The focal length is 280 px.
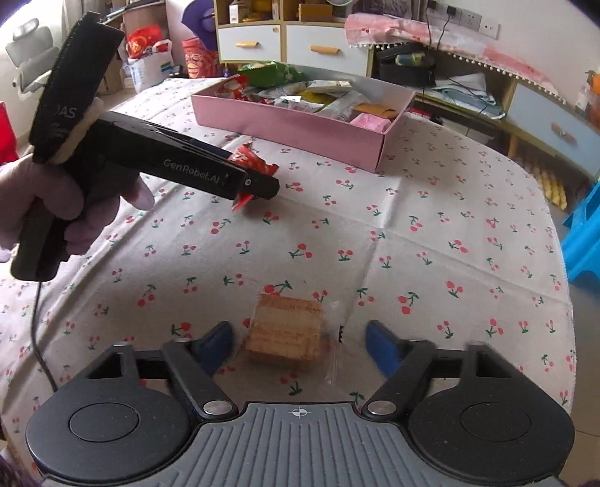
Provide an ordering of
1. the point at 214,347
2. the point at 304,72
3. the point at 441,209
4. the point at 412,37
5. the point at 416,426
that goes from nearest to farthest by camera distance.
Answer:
the point at 416,426 < the point at 214,347 < the point at 441,209 < the point at 304,72 < the point at 412,37

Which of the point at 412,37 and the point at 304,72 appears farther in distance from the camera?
the point at 412,37

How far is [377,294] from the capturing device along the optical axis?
177mm

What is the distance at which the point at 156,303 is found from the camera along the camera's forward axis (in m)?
0.17

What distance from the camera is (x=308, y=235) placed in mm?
208

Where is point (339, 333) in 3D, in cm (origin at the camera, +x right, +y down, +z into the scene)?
(2.2, 4.5, 16.0)

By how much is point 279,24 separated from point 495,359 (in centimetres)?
128.0

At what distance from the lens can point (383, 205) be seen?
231mm

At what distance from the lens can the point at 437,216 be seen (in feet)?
0.74

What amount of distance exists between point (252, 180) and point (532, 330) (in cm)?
23.7

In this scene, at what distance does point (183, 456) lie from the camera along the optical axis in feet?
0.13

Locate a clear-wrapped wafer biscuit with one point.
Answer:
(285, 332)

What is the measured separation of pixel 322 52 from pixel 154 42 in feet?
3.90

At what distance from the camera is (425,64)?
0.75m

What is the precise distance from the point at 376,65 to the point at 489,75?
1.451 ft

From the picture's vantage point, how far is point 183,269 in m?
0.19

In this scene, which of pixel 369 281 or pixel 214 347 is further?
pixel 369 281

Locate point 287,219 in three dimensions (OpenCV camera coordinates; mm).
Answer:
(-11, -30, 218)
